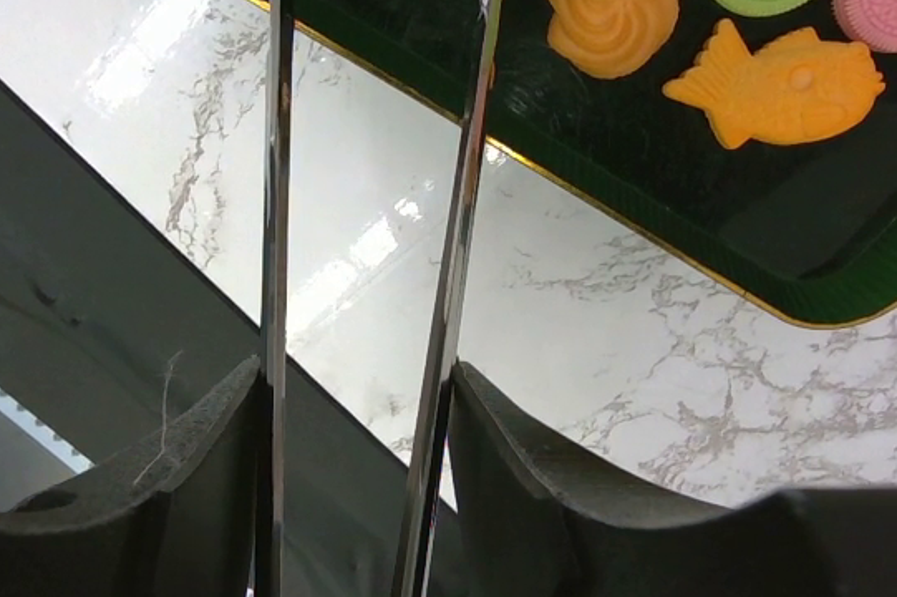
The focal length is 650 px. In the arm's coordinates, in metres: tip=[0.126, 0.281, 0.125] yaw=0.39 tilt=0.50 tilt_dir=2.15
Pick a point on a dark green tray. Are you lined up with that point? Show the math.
Dark green tray: at (791, 226)
Going straight down, the gripper lands at: (387, 230)
Error right in the image: about 0.149 m
Error up in the image: about 0.006 m
Image right, in the arm's axes = (cos(yaw), sin(yaw)) = (cos(0.39), sin(0.39)) = (0.925, 0.380)
Image up, in the arm's axes = (-sin(yaw), cos(yaw)) = (-0.380, 0.925)
Move = error right * image right + error up * image up = 0.149 * (0.925, 0.380) + 0.006 * (-0.380, 0.925) = (0.136, 0.062) m
New position = tip + move = (0.126, 0.281) + (0.136, 0.062) = (0.262, 0.343) m
Length of the move = sqrt(0.136^2 + 0.062^2) = 0.149 m
Lined up (within 0.02 m)? 0.149 >= 0.02, so no
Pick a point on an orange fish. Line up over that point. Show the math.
Orange fish: at (806, 88)
Going straight down, the gripper lands at: (387, 230)
Error right in the image: about 0.134 m
Error up in the image: about 0.056 m
Image right, in the arm's axes = (cos(yaw), sin(yaw)) = (cos(0.39), sin(0.39)) = (0.925, 0.380)
Image up, in the arm's axes = (-sin(yaw), cos(yaw)) = (-0.380, 0.925)
Move = error right * image right + error up * image up = 0.134 * (0.925, 0.380) + 0.056 * (-0.380, 0.925) = (0.103, 0.103) m
New position = tip + move = (0.126, 0.281) + (0.103, 0.103) = (0.229, 0.384) m
Length of the move = sqrt(0.103^2 + 0.103^2) = 0.146 m
Lined up before the move (within 0.02 m)? 0.146 >= 0.02, so no
